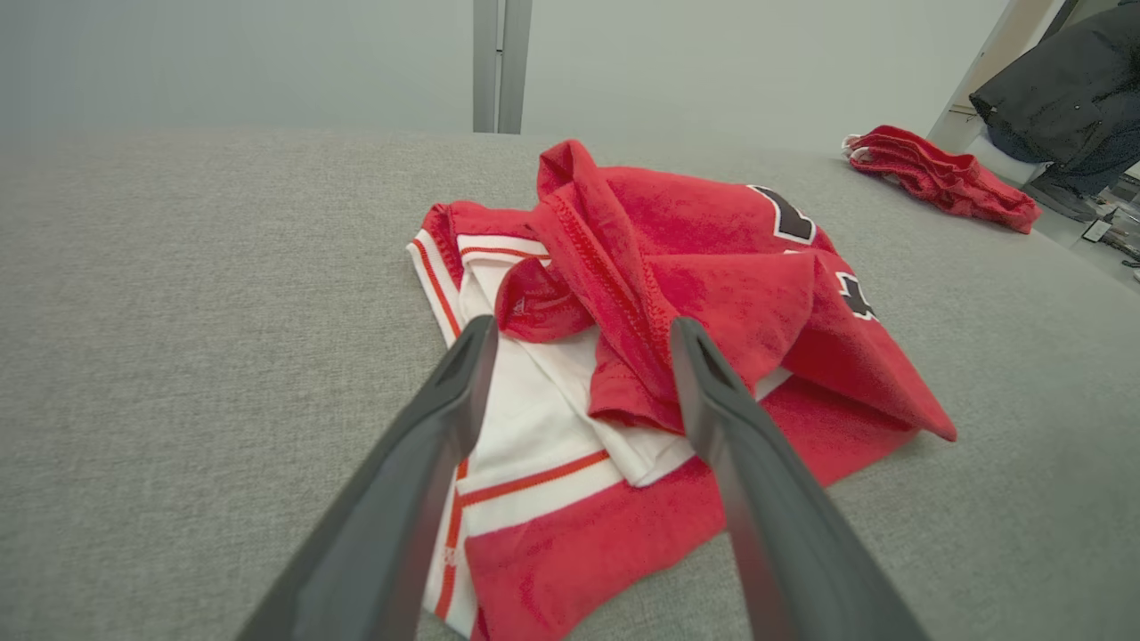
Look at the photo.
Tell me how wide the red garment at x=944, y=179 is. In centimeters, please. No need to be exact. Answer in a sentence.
To fit around the red garment at x=944, y=179, the fingers should spread 5 centimeters.
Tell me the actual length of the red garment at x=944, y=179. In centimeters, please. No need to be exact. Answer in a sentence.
In real life, the red garment at x=944, y=179 is about 19 centimeters long.
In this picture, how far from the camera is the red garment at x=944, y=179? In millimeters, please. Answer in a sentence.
The red garment at x=944, y=179 lies at roughly 404 millimeters from the camera.
